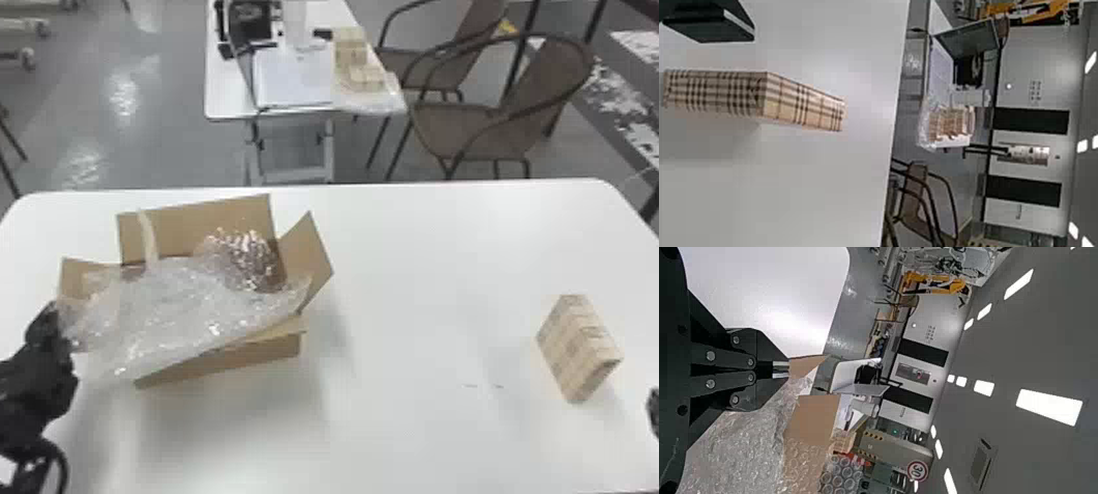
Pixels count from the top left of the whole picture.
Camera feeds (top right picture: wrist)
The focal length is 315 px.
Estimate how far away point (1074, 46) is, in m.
9.795
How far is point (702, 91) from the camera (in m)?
0.230
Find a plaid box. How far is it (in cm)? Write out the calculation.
Location: (724, 93)
Opposite edges: (751, 117), (758, 72)
Apparent span = sqrt((758 - 751)**2 + (117 - 72)**2) = 46 px
Actual span ~ 3.1 cm
Depth = focal length * actual span / apparent span = 315 * 3.1 / 46 = 21.2 cm
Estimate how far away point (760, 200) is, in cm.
36.3
